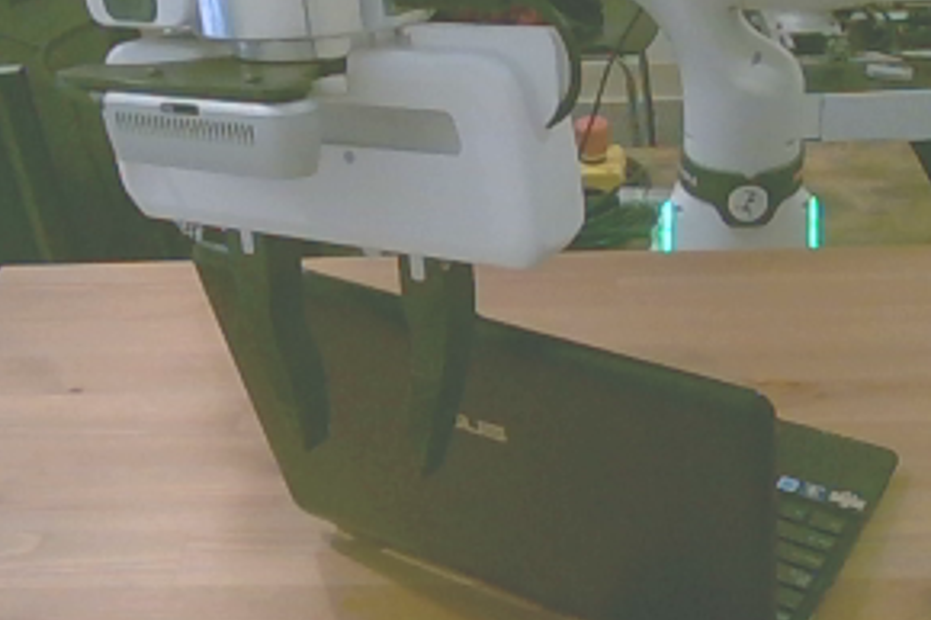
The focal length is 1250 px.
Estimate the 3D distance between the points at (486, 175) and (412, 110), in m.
0.035
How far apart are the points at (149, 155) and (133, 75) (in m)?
0.032
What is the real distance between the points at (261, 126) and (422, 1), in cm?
8.2
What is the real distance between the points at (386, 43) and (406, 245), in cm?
7.1
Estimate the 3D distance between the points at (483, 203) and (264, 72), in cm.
8.8
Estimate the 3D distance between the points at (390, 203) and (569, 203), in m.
0.064
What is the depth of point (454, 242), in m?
0.429
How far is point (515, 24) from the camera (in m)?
0.402
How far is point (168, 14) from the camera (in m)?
0.430
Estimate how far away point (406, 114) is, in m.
0.422
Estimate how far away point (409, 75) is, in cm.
41.2
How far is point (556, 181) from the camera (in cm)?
41.6
